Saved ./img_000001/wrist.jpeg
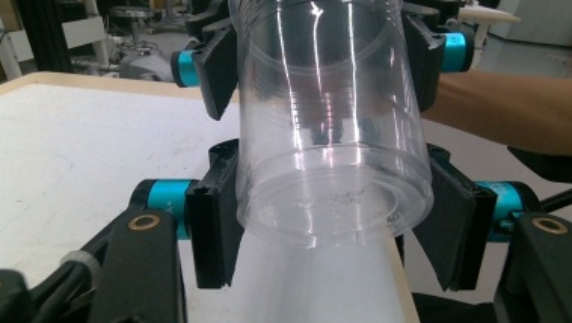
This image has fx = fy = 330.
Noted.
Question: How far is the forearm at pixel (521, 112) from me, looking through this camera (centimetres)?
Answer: approximately 31.0 cm

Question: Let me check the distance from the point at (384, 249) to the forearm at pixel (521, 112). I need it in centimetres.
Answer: approximately 19.7 cm

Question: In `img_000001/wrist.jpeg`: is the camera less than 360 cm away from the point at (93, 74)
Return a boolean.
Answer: true

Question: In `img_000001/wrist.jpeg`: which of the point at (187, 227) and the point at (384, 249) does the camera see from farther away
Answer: the point at (384, 249)

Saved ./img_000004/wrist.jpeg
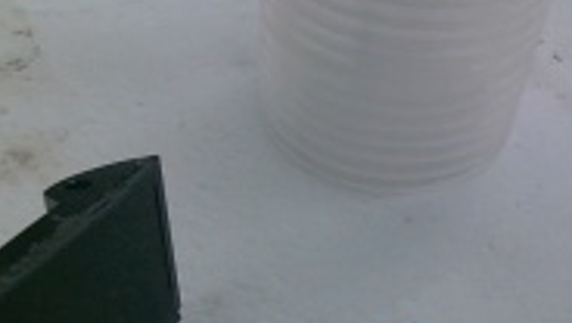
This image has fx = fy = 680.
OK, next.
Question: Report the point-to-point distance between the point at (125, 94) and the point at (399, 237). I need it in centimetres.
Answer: approximately 8.6 cm

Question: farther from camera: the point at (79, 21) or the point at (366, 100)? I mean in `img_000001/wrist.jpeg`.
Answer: the point at (79, 21)

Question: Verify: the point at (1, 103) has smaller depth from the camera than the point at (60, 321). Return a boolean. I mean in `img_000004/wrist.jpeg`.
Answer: false

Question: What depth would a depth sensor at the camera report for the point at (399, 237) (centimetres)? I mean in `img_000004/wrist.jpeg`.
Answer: approximately 15.6 cm

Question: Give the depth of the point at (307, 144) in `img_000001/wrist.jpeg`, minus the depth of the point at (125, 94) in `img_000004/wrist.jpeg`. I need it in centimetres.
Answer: -11.5 cm

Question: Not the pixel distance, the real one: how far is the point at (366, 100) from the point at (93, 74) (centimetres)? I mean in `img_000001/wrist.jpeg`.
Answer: approximately 255.4 cm

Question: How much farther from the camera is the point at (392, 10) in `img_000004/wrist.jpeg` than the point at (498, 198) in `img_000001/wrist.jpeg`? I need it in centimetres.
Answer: 5.8 cm

